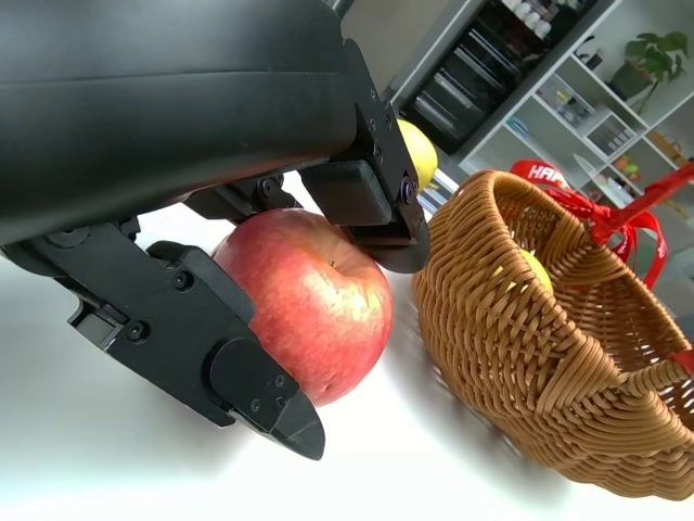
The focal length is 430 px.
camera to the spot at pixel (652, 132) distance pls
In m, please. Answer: 3.221 metres.
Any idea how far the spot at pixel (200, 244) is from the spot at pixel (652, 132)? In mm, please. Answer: Best guess: 3939 millimetres.
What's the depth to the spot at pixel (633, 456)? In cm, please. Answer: Its depth is about 18.0 centimetres.
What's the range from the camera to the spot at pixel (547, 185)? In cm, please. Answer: 29.7 centimetres.
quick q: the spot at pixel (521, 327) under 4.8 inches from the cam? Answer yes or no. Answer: no
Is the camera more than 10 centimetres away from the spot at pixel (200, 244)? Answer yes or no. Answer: yes
